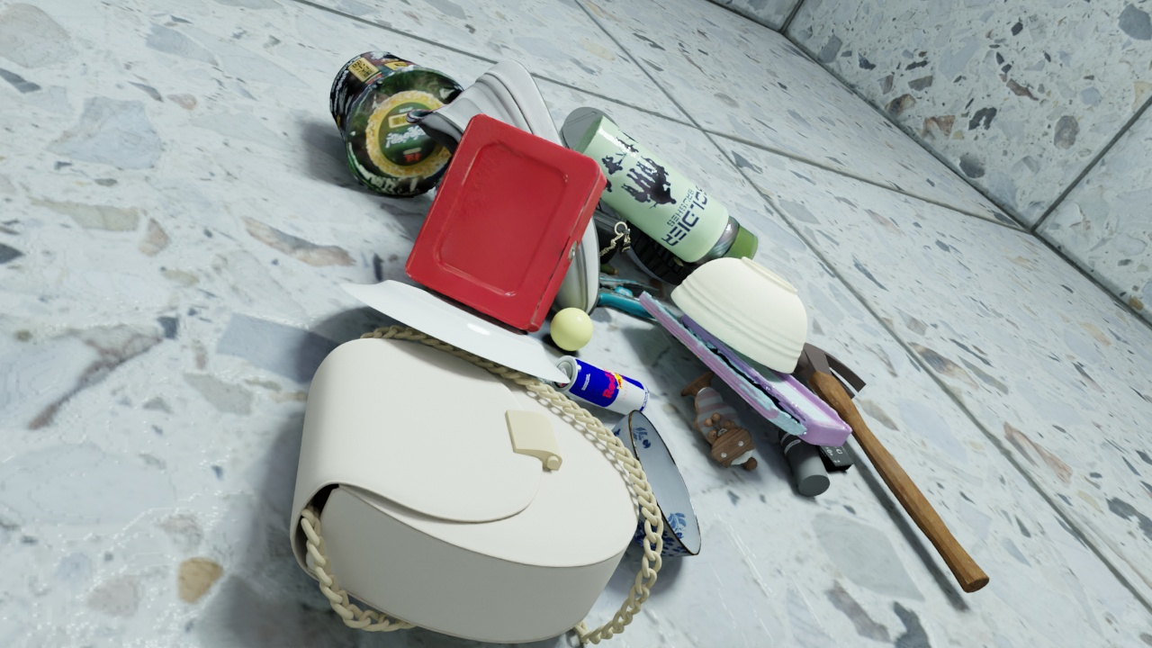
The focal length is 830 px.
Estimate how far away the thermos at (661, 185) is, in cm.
91.7
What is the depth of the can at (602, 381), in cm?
71.2
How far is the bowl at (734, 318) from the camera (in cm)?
86.6
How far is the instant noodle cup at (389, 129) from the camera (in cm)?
85.6
